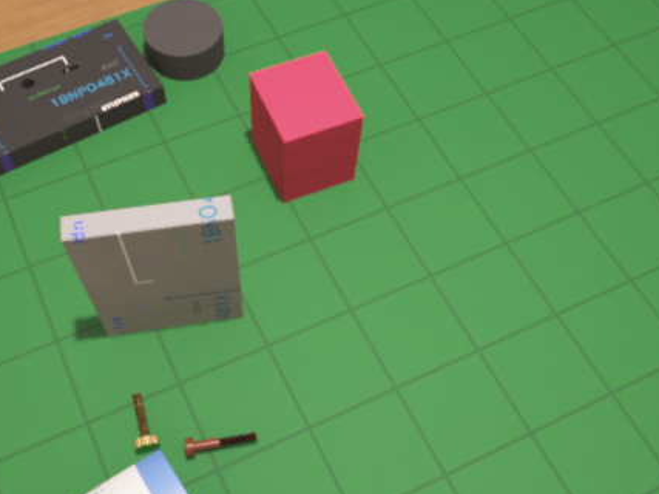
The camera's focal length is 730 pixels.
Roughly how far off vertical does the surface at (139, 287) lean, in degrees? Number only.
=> 0
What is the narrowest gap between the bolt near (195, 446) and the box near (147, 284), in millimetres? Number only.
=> 75
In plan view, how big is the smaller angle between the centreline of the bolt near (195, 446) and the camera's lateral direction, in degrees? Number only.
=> 12
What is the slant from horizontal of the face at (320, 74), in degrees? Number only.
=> 0
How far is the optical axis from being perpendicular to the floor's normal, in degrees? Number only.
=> 58
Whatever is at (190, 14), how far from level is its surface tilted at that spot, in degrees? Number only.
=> 0
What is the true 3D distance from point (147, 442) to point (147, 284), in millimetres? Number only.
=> 90
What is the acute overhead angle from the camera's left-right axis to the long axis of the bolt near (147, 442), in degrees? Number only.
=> 72
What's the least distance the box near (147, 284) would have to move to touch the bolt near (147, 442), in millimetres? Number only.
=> 44
